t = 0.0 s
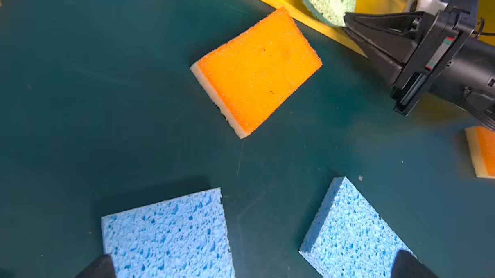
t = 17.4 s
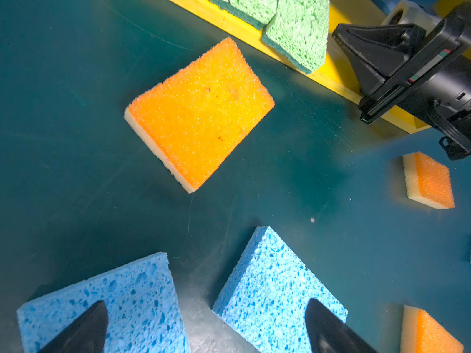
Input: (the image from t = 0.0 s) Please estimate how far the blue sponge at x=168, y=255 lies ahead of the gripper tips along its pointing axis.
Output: approximately 0.051 m
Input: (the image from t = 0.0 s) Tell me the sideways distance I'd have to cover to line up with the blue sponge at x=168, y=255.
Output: left by 0.051 m
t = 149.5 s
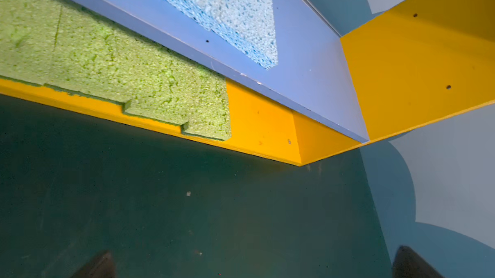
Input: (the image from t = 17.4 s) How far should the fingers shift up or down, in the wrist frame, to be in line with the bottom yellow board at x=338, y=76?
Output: up by 0.097 m
